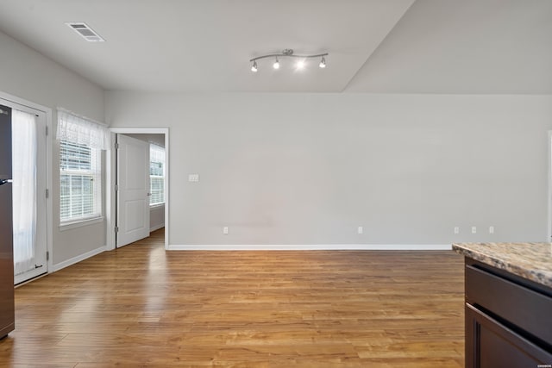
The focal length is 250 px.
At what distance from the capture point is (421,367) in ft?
5.25

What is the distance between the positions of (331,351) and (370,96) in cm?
399

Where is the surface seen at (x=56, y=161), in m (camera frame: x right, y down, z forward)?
(-2.98, -0.30, 3.33)

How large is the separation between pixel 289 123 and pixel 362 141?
1.34 meters

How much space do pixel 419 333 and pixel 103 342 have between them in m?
2.44

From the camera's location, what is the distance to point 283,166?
434cm

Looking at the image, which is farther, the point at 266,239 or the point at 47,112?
the point at 266,239

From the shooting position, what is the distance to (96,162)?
4082 mm

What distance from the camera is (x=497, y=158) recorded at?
436cm

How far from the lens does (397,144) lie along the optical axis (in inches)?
171

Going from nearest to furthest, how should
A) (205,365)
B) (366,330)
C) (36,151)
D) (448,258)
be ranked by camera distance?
(205,365) → (366,330) → (36,151) → (448,258)

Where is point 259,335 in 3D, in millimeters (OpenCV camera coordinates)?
(-131, 1184, 1914)

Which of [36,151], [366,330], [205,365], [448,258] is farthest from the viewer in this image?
[448,258]

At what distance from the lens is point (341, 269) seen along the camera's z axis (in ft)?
11.1

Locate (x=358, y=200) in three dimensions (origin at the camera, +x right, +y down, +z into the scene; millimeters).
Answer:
(1460, 290, 4352)

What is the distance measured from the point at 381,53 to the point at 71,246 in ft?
16.7

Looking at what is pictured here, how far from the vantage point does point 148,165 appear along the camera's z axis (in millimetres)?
5344

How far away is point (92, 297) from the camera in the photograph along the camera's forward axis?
8.30 feet

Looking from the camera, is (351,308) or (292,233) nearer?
(351,308)

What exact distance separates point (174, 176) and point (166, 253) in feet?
4.33

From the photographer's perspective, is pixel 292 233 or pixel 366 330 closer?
pixel 366 330

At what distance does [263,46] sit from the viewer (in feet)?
9.27

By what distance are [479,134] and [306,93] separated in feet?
10.3
